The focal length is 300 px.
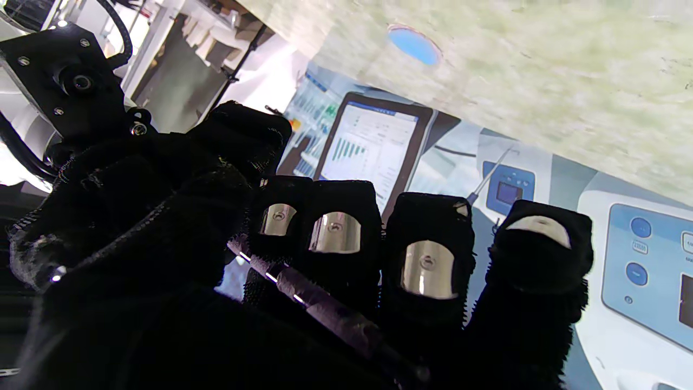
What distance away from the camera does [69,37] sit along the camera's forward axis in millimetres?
148

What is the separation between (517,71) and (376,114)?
60.4 cm

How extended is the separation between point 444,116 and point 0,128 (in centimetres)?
77.3

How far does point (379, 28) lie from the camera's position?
439 mm

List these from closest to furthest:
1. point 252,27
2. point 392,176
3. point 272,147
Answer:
point 272,147 < point 392,176 < point 252,27

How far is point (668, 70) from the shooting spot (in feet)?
0.698

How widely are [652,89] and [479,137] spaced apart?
1.475 feet

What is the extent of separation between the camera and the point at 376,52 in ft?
1.793

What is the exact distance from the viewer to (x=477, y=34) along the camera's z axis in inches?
12.23

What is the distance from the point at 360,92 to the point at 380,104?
121 mm

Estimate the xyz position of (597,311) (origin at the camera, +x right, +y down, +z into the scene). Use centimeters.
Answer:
(38.7, 17.9, 44.6)

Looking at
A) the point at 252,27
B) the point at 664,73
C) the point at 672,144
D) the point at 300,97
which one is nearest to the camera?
the point at 664,73

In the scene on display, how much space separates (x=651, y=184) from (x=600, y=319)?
0.211 m

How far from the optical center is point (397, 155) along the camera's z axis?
818 mm

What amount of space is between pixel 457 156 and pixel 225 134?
2.064 feet

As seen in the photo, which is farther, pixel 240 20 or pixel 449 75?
pixel 240 20

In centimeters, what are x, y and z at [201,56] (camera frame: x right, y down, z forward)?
(-87.7, -84.3, 181.7)

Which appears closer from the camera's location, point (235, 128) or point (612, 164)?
point (235, 128)

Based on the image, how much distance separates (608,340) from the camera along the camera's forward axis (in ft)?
1.396

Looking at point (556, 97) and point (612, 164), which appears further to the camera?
point (612, 164)

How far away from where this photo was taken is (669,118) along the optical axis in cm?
26.4

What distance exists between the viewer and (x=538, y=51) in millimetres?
280

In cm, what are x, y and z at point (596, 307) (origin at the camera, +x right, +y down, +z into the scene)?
(38.8, 17.5, 44.9)
